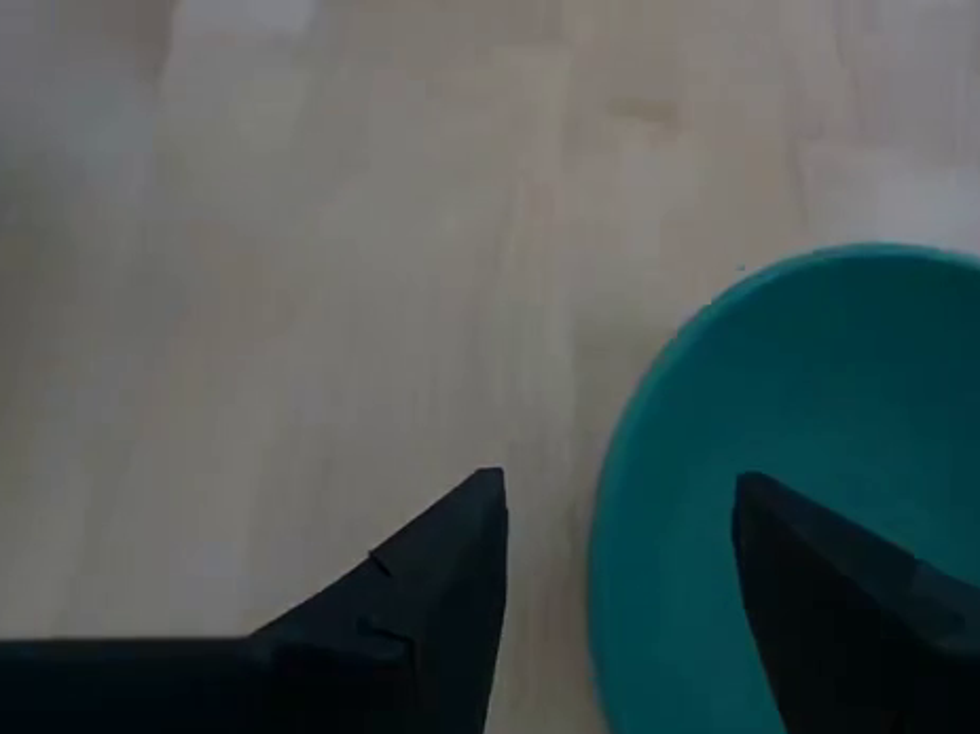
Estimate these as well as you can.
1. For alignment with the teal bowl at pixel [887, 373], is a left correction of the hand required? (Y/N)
N
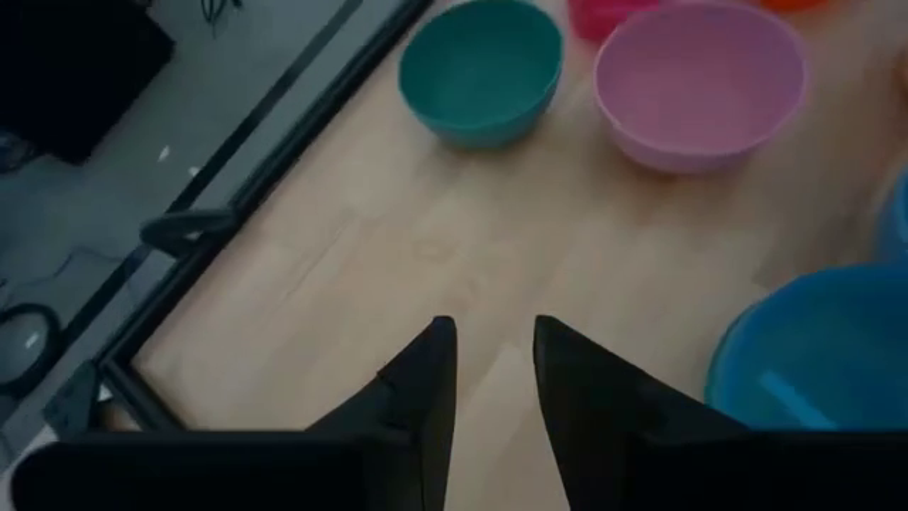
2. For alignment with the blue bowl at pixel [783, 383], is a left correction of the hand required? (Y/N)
N
